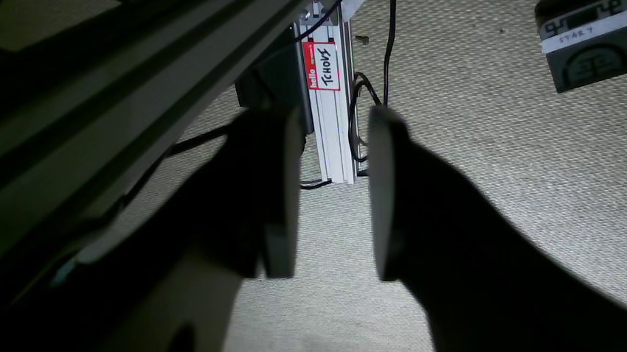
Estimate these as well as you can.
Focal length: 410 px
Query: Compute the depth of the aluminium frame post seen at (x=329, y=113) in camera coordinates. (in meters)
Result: 0.635 m
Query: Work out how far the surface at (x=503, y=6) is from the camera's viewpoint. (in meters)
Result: 0.492 m
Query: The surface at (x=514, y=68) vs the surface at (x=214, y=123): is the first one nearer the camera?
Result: yes
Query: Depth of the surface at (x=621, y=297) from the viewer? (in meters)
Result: 0.761 m
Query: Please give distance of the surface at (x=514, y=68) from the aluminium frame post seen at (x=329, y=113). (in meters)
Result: 0.273 m
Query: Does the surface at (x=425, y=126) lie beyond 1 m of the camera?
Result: no
